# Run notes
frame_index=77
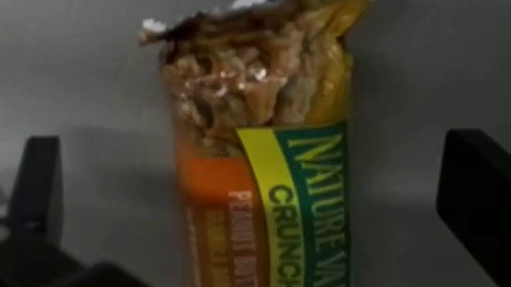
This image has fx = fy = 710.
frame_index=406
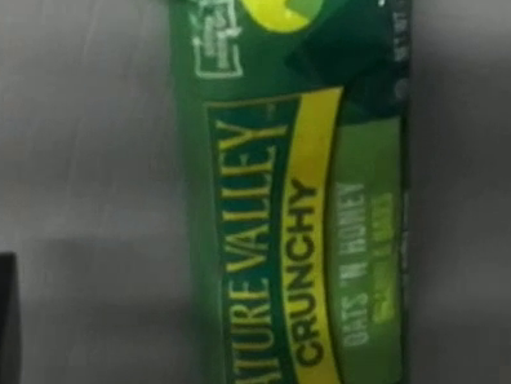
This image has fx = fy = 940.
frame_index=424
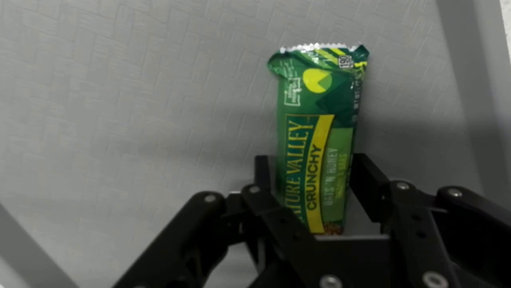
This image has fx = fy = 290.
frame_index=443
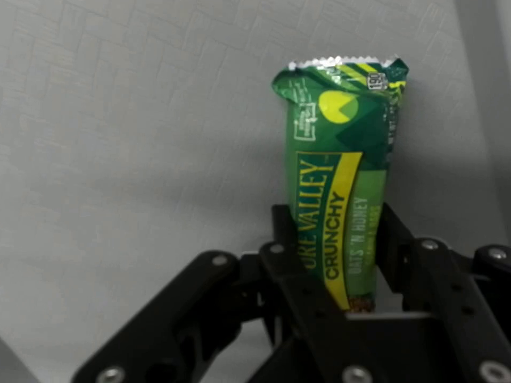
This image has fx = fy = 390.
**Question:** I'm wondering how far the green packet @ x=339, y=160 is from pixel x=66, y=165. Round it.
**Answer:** Approx. 12 centimetres.

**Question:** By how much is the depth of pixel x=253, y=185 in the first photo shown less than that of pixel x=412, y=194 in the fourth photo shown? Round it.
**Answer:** 3 centimetres.

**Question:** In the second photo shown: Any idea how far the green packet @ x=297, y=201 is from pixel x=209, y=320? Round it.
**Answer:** Approx. 3 centimetres.

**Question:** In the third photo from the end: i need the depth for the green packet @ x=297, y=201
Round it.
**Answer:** Approx. 17 centimetres.

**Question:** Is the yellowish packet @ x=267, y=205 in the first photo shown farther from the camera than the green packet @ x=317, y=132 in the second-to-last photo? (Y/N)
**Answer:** Y.

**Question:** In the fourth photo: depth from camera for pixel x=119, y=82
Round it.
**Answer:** Approx. 17 centimetres.

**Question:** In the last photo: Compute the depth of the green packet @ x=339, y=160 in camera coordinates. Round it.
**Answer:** Approx. 14 centimetres.

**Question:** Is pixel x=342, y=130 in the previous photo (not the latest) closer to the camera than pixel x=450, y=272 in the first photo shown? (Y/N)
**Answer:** Y.

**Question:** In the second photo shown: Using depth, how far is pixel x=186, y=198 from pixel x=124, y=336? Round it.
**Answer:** Approx. 3 centimetres.

